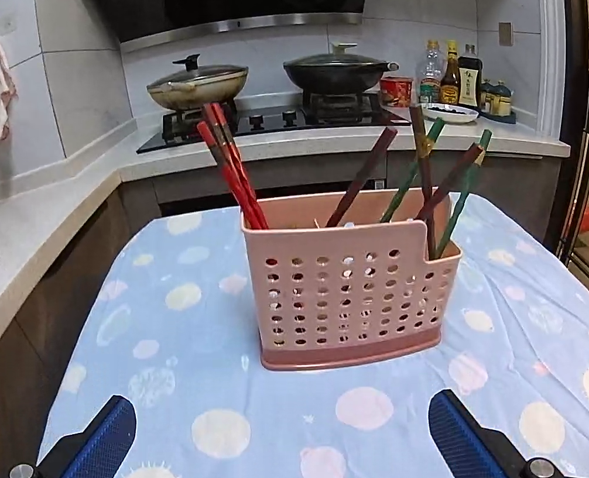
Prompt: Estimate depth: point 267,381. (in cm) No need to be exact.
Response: 31 cm.

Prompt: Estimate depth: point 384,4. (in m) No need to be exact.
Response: 1.17 m.

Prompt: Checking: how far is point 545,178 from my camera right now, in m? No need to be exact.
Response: 0.94 m.

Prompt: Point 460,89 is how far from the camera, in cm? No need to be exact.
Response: 111 cm.

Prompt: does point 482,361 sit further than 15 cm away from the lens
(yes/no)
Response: Yes.

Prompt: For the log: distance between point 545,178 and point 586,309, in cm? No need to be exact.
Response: 77 cm.

